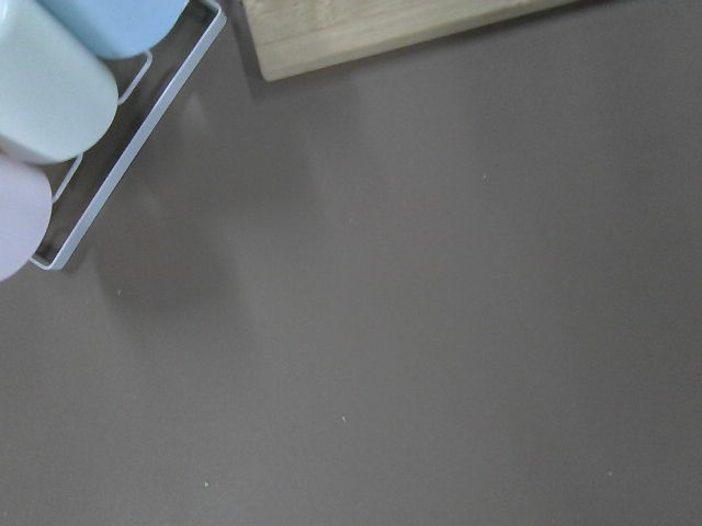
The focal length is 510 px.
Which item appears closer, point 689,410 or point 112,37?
point 112,37

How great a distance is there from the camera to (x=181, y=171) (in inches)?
14.58

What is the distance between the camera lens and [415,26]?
350 millimetres

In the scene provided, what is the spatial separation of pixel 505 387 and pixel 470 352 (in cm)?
3.5

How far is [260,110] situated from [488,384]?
0.836 ft

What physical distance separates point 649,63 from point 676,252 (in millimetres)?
135

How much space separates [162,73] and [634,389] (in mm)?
403

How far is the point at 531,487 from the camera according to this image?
35.7 centimetres

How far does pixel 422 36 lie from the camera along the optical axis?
13.98 inches

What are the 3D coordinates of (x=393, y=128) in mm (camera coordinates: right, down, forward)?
(30, -98, 365)

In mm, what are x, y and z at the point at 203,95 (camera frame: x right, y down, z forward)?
(-108, -124, 371)

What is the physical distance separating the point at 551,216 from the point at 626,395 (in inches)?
5.33

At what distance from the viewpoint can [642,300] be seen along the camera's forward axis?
1.168 feet

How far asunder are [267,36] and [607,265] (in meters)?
0.286

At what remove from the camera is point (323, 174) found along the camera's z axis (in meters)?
0.366

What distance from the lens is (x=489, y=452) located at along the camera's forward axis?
35.8 centimetres

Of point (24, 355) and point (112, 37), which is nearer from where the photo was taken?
point (112, 37)

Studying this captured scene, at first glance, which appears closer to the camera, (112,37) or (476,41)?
(112,37)

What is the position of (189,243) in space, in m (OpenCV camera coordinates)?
(-0.117, -0.016, 0.369)

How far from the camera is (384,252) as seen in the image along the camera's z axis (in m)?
0.363

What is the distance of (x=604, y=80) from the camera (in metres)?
0.360
